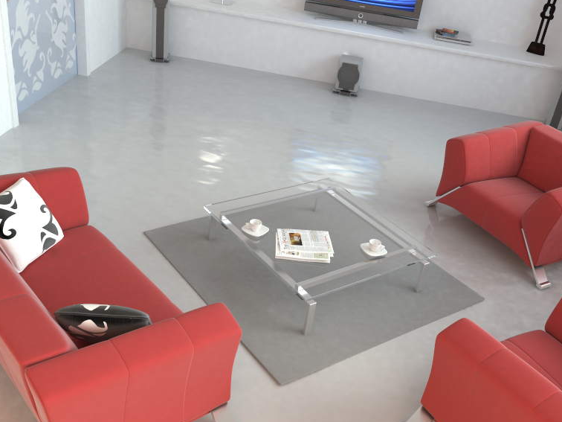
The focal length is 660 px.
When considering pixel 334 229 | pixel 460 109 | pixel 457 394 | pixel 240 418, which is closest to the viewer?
pixel 457 394

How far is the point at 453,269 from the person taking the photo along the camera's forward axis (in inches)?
185

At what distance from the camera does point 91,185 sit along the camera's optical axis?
5.15 metres

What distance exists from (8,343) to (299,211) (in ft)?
7.94

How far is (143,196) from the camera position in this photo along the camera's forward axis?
5089 mm

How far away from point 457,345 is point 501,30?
5.95 m

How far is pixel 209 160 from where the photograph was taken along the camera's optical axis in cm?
577

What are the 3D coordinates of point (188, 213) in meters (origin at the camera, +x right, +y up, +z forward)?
(-0.69, -0.02, 4.96)

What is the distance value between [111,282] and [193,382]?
0.83 m

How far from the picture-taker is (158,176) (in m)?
5.40

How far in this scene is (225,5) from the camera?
7918 millimetres

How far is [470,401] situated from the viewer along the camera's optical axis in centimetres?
299

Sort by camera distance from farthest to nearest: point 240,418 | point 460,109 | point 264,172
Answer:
point 460,109 > point 264,172 > point 240,418

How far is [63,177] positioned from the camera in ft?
12.6

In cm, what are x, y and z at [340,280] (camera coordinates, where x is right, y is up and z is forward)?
(35, -42, 391)

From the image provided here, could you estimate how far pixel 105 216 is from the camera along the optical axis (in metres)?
4.78

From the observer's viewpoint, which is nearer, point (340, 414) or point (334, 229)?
point (340, 414)

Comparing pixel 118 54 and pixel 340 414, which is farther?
pixel 118 54

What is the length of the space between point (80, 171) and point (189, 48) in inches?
128

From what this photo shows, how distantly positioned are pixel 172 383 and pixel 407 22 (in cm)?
613

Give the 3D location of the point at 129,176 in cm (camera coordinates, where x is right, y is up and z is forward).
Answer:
(-122, 27, 534)

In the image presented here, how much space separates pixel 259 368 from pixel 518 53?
221 inches
